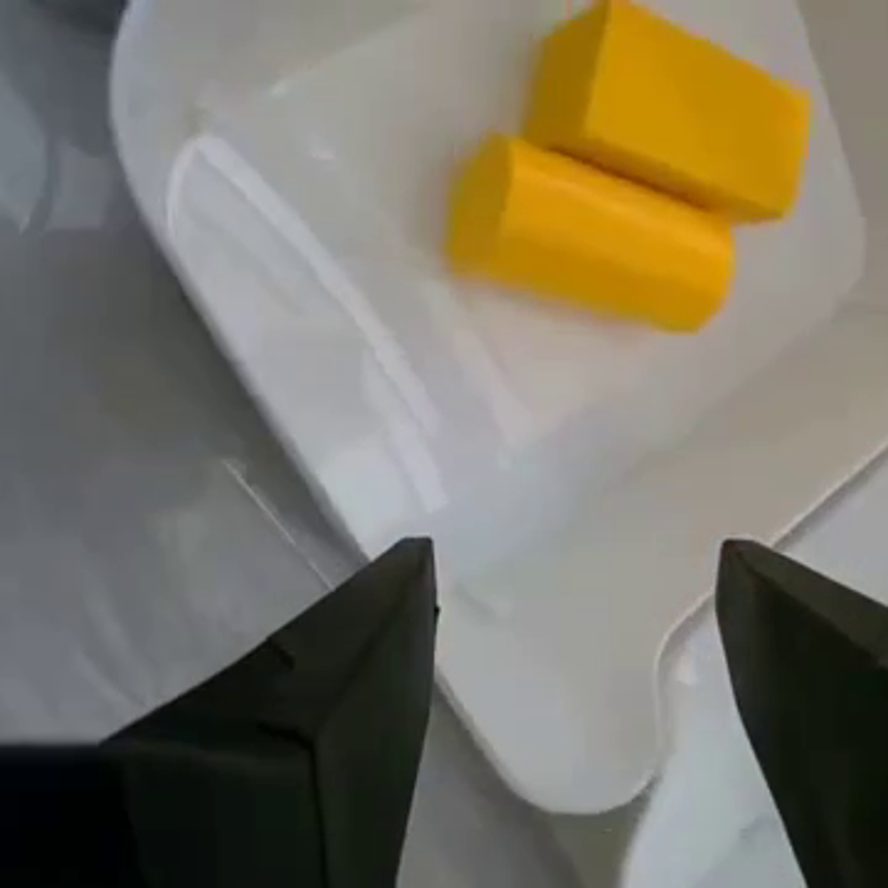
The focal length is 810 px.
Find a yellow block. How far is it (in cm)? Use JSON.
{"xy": [649, 107], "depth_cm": 17.7}
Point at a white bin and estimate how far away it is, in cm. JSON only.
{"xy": [534, 432], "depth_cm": 20.7}
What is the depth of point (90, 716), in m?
0.174
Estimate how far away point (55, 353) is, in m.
0.161
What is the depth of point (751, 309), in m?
0.229
